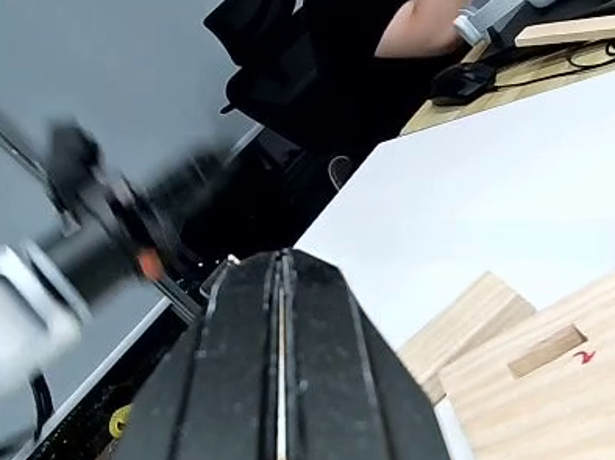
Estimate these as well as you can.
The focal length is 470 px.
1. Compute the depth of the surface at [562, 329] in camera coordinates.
I'd estimate 23.2 centimeters.
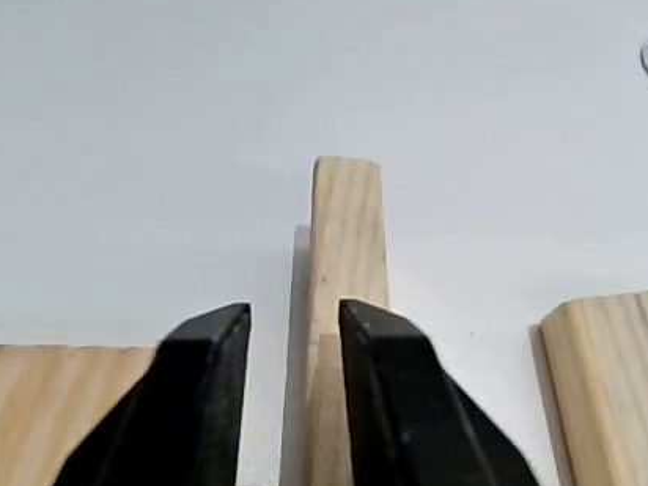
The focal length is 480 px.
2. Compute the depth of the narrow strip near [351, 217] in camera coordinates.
I'd estimate 14.1 centimeters.
